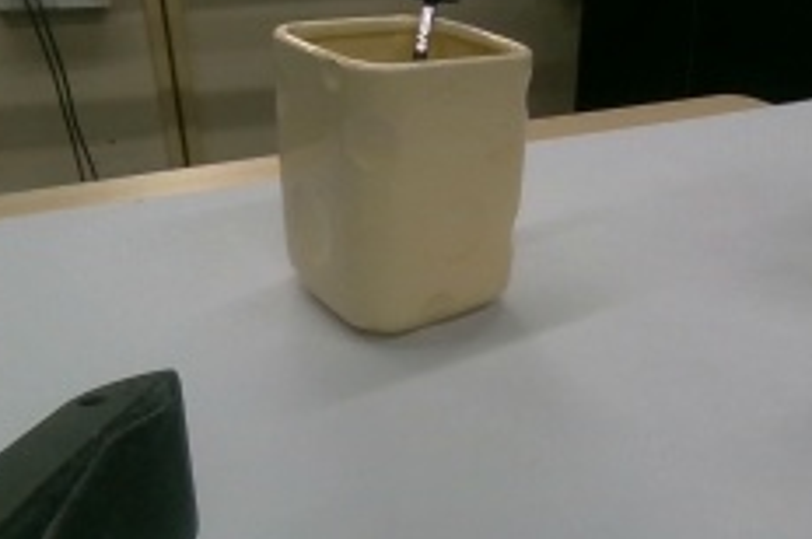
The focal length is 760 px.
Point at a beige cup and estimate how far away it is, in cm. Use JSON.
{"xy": [400, 127], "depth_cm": 26.0}
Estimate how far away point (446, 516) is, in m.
0.232
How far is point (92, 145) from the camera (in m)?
1.370
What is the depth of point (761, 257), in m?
0.401
